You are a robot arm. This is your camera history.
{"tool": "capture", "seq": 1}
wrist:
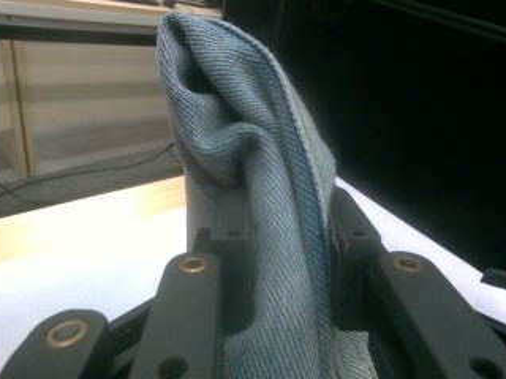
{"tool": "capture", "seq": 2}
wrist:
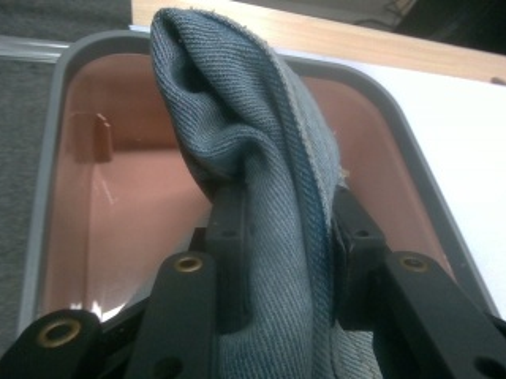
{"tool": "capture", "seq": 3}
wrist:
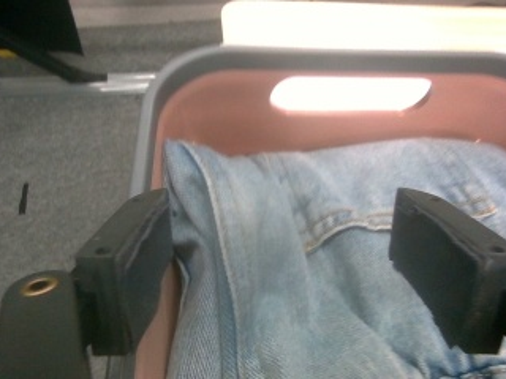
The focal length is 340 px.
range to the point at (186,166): 137 mm
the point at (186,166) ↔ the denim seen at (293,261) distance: 57 mm
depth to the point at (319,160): 179 mm
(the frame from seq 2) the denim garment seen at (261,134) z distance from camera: 91 mm
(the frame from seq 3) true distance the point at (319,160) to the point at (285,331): 89 mm
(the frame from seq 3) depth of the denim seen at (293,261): 137 mm
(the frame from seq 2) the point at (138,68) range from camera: 188 mm
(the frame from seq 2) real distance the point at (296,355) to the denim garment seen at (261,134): 54 mm
